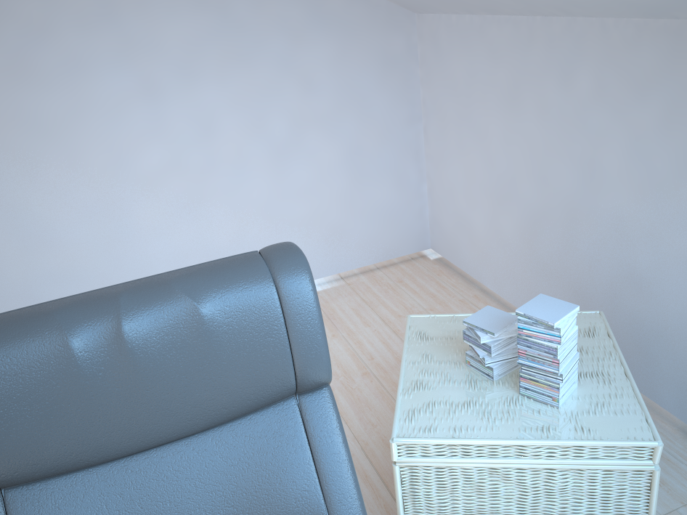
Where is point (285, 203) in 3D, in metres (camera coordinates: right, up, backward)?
(-0.34, 0.31, -3.75)

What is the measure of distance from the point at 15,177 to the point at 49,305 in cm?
230

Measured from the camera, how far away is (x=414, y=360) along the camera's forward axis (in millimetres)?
2231

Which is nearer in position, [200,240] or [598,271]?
[598,271]

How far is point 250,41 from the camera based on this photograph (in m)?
3.37

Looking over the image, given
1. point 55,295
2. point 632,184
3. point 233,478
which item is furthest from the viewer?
point 55,295

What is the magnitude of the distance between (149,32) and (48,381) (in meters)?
2.48

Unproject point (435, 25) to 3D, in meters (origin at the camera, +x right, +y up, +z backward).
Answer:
(0.50, 1.25, -3.47)

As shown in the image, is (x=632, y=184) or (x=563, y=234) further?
(x=563, y=234)

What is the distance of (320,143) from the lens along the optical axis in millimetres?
3708

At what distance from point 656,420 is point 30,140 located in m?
3.09

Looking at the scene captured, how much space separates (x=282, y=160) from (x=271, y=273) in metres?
2.46

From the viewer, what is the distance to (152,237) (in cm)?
354

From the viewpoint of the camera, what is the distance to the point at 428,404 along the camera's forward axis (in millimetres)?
2004

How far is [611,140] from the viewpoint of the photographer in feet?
8.06

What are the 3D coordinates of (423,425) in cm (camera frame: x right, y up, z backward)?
(24, -50, -192)

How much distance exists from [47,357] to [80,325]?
0.25 ft

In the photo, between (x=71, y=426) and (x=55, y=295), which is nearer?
(x=71, y=426)

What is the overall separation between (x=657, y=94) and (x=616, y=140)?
26 centimetres

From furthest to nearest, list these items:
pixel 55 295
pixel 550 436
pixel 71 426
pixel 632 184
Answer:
1. pixel 55 295
2. pixel 632 184
3. pixel 550 436
4. pixel 71 426

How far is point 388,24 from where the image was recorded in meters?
3.61

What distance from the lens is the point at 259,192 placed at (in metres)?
3.68

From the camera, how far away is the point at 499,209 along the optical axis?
3329mm
